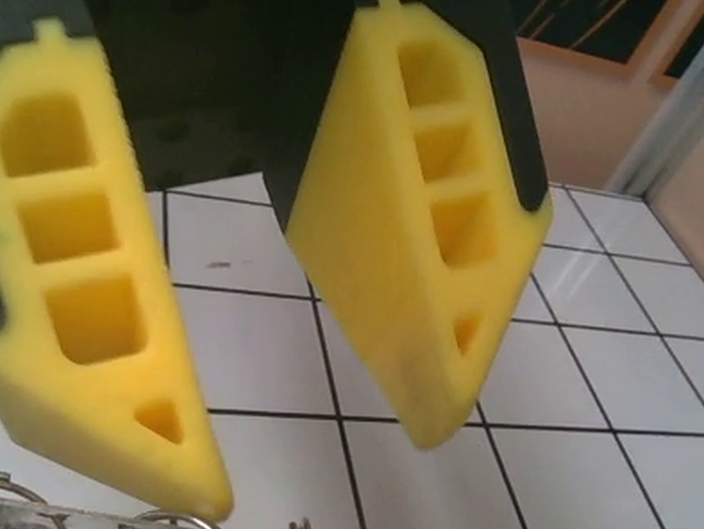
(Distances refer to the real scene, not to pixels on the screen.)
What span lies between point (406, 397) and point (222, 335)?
332mm

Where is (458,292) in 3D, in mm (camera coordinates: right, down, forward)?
(15, 4, 103)

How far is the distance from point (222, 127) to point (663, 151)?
74.4 cm

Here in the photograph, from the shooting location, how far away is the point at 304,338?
0.46 metres

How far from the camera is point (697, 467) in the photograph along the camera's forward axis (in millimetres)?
488

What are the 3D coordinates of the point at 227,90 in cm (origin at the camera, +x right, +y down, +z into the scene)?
(-2.4, -3.3, 13.8)

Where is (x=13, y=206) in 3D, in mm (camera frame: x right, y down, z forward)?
(-40, -7, 81)

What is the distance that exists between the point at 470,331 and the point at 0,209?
0.07m

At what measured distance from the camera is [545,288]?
1.938ft

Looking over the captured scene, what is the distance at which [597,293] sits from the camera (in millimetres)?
609

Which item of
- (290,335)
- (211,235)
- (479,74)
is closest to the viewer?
(479,74)

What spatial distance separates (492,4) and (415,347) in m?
0.06

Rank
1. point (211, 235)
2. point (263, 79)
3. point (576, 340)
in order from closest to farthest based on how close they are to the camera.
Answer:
1. point (263, 79)
2. point (211, 235)
3. point (576, 340)

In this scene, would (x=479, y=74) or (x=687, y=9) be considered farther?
(x=687, y=9)

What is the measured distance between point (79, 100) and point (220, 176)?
0.07 metres

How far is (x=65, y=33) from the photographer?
0.288 ft

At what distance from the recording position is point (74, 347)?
0.299ft

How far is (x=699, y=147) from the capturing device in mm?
776

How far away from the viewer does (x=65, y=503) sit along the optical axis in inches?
12.43

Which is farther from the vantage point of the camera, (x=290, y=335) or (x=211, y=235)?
(x=211, y=235)

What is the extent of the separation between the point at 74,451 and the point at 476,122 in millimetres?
74

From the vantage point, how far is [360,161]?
0.374 feet

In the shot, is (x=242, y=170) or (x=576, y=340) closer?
(x=242, y=170)
